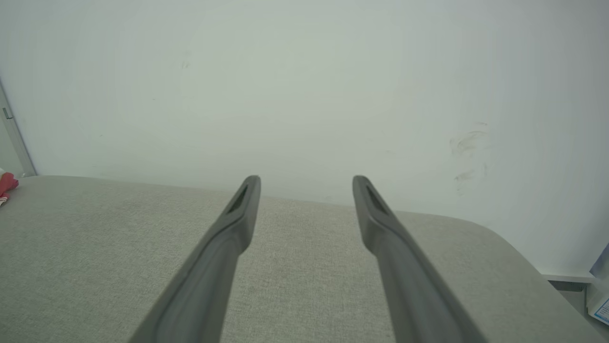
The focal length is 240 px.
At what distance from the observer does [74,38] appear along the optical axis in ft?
1.926

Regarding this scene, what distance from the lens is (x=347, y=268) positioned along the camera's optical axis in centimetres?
31.3

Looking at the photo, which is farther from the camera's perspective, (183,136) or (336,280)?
(183,136)

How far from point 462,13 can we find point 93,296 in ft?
2.576

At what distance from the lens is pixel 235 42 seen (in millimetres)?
554

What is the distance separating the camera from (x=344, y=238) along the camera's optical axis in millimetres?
372

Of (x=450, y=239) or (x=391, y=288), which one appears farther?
(x=450, y=239)

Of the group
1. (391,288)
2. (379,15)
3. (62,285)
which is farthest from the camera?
(379,15)

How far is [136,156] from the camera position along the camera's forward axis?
27.54 inches

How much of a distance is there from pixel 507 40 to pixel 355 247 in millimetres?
565

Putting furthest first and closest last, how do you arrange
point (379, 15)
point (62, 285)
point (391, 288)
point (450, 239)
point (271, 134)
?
1. point (271, 134)
2. point (379, 15)
3. point (450, 239)
4. point (62, 285)
5. point (391, 288)

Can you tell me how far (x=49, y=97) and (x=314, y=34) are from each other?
807 mm

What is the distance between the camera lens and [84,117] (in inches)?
26.40

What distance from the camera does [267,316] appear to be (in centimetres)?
24.3

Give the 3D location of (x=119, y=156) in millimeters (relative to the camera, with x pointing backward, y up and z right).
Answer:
(-707, 39, -571)

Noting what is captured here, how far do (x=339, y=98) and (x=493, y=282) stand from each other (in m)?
0.458

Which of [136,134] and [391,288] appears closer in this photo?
[391,288]

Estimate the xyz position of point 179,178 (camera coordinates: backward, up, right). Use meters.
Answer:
(-0.711, -0.028, -0.382)

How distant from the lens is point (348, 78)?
1.829ft

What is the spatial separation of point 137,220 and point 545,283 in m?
0.640

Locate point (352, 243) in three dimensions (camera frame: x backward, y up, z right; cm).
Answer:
(-36.2, -11.4, 7.6)

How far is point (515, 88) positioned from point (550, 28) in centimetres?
13.8

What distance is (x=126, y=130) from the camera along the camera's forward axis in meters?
0.670
